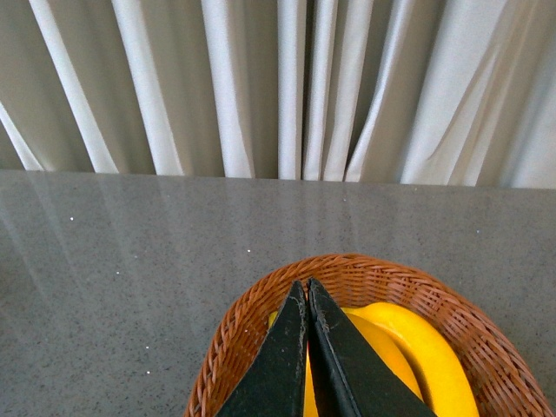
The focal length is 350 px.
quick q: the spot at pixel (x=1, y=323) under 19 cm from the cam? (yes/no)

No.

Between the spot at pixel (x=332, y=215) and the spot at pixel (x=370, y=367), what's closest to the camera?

The spot at pixel (x=370, y=367).

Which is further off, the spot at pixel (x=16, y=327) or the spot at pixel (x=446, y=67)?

The spot at pixel (x=446, y=67).

